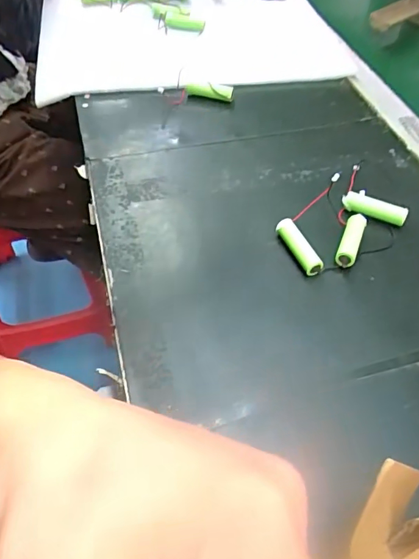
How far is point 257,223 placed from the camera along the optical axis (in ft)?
1.222

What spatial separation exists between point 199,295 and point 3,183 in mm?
507

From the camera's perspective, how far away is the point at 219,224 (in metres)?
0.375

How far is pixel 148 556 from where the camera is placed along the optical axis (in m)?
0.092

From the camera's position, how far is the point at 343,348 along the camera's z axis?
0.303 metres

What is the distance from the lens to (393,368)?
29.3 cm

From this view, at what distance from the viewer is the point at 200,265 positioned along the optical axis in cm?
34.6

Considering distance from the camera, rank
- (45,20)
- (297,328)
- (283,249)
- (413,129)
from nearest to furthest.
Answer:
(297,328) → (283,249) → (413,129) → (45,20)

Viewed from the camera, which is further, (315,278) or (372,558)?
(315,278)

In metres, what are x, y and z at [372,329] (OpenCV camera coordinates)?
(0.114, 0.035, 0.312)

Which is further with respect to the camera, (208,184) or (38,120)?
(38,120)

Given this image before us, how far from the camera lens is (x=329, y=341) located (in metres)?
0.307

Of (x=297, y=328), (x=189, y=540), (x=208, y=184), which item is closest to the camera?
(x=189, y=540)

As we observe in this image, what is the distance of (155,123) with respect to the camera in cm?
45.9

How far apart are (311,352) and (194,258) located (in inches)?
4.54

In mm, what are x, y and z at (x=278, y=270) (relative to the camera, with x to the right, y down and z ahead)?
(53, -7, 344)

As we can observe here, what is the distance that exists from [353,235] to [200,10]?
1.691 feet

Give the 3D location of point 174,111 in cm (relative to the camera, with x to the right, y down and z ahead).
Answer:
(-3.7, -17.9, 47.9)

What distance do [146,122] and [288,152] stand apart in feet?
0.489

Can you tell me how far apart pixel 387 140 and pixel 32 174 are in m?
0.523

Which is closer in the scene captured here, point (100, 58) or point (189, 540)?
point (189, 540)

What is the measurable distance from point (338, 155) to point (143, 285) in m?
0.239

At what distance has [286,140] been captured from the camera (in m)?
0.449
